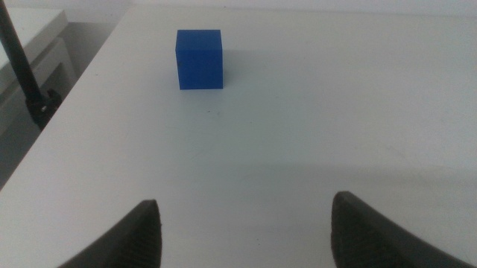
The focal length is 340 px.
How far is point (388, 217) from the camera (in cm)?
25.8
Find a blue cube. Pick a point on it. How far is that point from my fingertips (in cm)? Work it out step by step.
Where the fingertips would meet: pixel (252, 216), depth ≈ 11.9 cm
Blue cube: pixel (197, 42), depth ≈ 37.4 cm
Ahead = object depth - fingertip depth = 37.4 - 11.9 = 25.5 cm
Right of the fingertips ≈ -5.3 cm
Down from the fingertips ≈ -13.3 cm
Straight-line distance = √(ahead² + right² + down²) = √(25.5² + (-5.3)² + (-13.3)²) = 29.2 cm
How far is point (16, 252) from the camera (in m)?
0.232
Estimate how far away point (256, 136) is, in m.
0.330
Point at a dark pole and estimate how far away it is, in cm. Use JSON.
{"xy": [42, 105], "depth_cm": 45.7}
